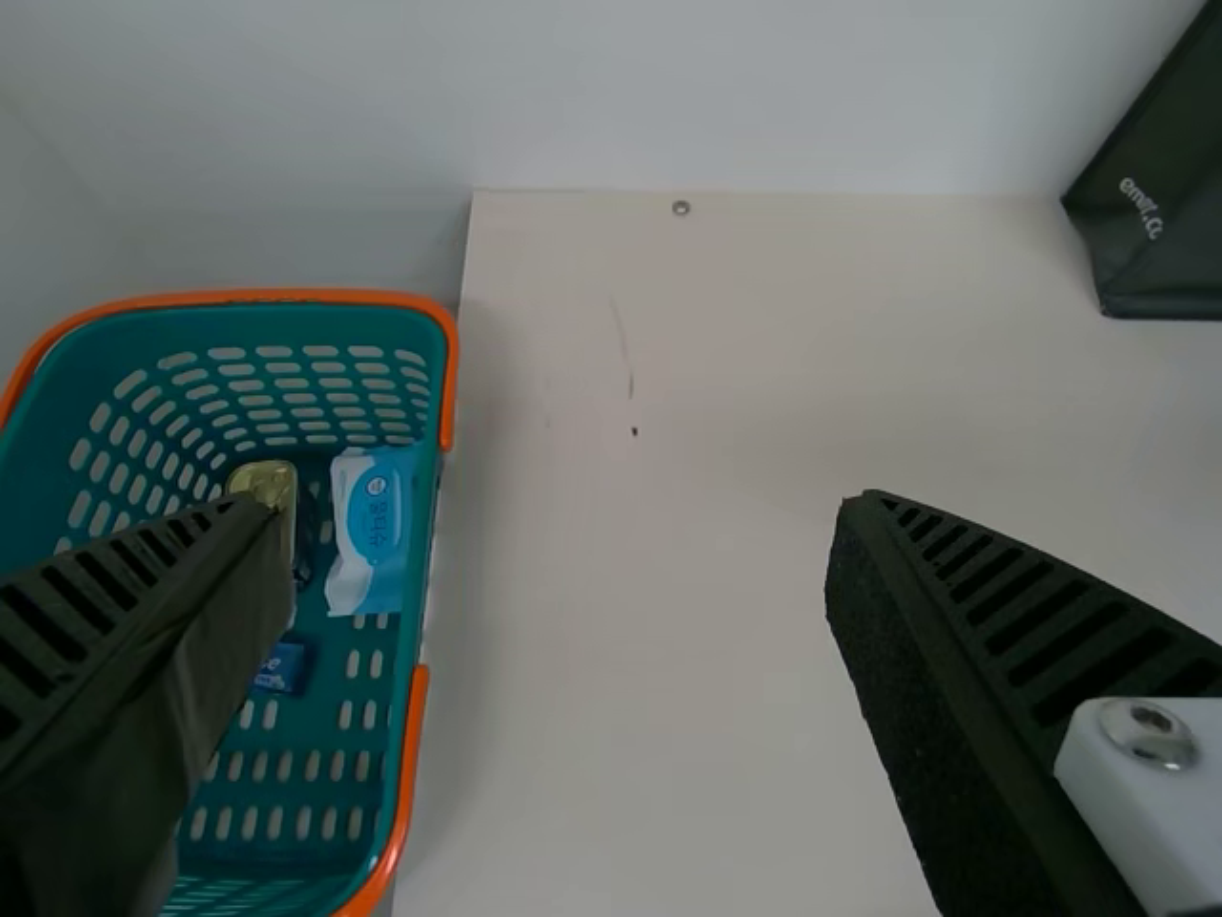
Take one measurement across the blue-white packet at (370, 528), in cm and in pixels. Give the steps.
Actual size: about 12.8 cm
Edges: (367, 613), (374, 449)
Apparent size = sqrt((374 - 367)^2 + (613 - 449)^2) = 164 px
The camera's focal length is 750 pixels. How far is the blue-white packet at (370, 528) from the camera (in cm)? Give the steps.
Depth = focal length * actual size / apparent size = 750 * 12.8 / 164 = 58.5 cm
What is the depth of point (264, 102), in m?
0.53
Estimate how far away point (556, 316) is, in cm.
55.1
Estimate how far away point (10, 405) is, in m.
0.44
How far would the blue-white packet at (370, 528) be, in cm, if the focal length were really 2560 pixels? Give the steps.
Depth = focal length * actual size / apparent size = 2560 * 12.8 / 164 = 199.8 cm
